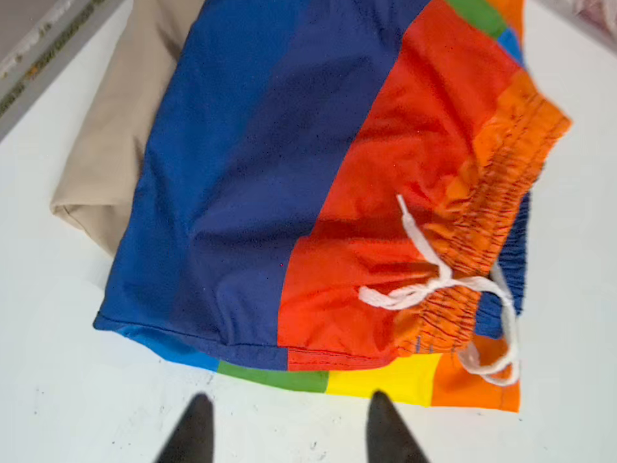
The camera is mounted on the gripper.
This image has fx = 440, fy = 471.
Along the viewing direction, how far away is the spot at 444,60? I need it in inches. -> 10.0
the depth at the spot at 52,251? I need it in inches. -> 11.0
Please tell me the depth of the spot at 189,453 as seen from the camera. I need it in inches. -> 3.1
